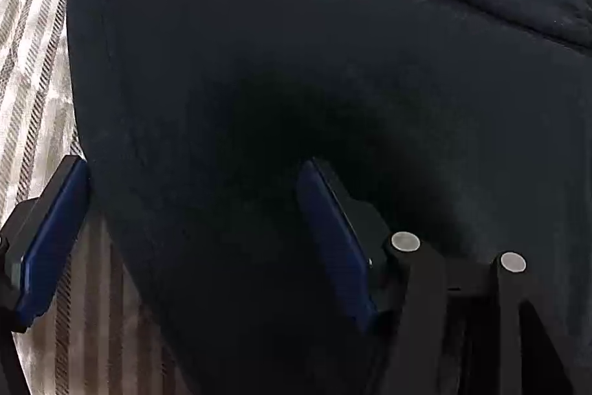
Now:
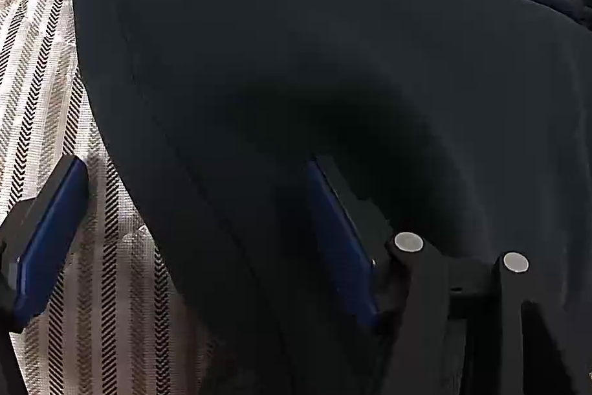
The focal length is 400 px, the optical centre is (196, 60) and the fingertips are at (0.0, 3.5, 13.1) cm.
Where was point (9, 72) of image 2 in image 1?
[0, 133]
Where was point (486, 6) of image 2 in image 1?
[507, 48]
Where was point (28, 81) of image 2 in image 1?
[21, 145]
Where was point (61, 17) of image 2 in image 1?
[55, 68]
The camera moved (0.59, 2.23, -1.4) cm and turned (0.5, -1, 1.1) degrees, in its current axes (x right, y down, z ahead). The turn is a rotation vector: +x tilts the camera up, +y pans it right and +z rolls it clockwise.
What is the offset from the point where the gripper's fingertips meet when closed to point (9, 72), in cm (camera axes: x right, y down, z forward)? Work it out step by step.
In image 1: (0, 133)
Lens distortion: too large to triangulate
Estimated depth ≈ 13.6 cm
Right of the camera ≈ -6.9 cm
Down from the camera ≈ 0.4 cm
Offset = (right, down, depth) − fingertips = (-6.9, 0.4, 13.6) − (0.0, 3.5, 13.1) = (-6.9, -3.1, 0.5) cm
Would closing now pinch that exact spot? no
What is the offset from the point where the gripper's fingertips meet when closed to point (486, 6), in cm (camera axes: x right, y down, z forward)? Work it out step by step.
In image 1: (507, 48)
Lens distortion: too large to triangulate
Estimated depth ≈ 17.8 cm
Right of the camera ≈ 16.1 cm
Down from the camera ≈ -3.0 cm
Offset = (right, down, depth) − fingertips = (16.1, -3.0, 17.8) − (0.0, 3.5, 13.1) = (16.1, -6.5, 4.7) cm
Would closing now pinch that exact spot? no
